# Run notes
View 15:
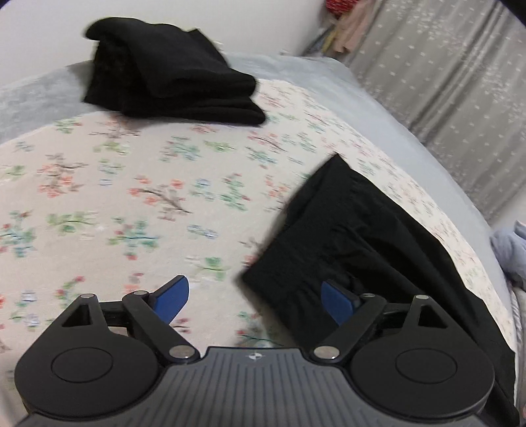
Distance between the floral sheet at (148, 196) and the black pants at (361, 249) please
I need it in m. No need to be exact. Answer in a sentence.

Between the floral sheet at (148, 196) and the black pants at (361, 249), the distance is 0.22 m.

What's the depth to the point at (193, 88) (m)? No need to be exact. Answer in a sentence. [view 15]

From the lens, the point at (193, 88) is about 0.25 m away.

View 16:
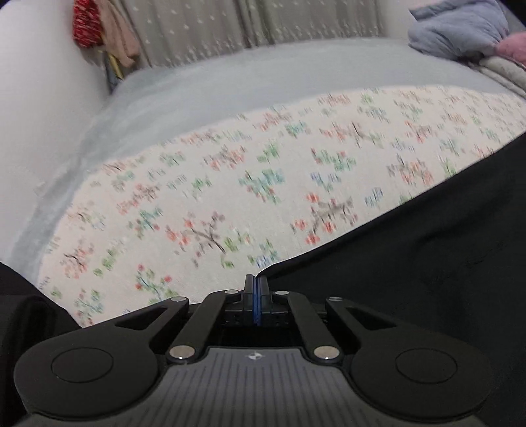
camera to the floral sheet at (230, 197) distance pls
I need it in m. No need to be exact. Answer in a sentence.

From where the picture was taken, the floral sheet at (230, 197) is about 0.24 m away.

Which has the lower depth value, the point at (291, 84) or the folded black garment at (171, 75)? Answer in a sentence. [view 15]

Comparing the point at (291, 84) with the folded black garment at (171, 75), the nearer to the camera is the folded black garment at (171, 75).

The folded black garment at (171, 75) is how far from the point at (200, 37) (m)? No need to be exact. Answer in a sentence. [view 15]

The point at (200, 37) and the folded black garment at (171, 75) are 0.29 m apart.

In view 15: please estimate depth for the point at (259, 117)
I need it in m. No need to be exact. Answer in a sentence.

From where the picture was taken, the point at (259, 117) is about 0.34 m away.

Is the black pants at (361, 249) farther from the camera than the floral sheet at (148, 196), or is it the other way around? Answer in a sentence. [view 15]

Given the black pants at (361, 249) and the floral sheet at (148, 196), the farther one from the lens is the black pants.

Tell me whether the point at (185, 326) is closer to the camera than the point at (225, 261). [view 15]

yes

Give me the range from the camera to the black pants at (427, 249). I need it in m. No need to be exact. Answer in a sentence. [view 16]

From where the picture was taken, the black pants at (427, 249) are about 0.16 m away.

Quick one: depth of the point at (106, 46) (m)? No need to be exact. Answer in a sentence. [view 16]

Along the camera's viewing axis, the point at (106, 46) is 1.26 m out.

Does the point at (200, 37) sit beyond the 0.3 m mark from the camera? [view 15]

yes

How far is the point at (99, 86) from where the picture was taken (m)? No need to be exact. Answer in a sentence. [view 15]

The distance between the lens and the point at (99, 86) is 0.23 m.

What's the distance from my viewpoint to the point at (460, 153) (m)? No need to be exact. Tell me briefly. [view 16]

The point at (460, 153) is at a depth of 0.22 m.

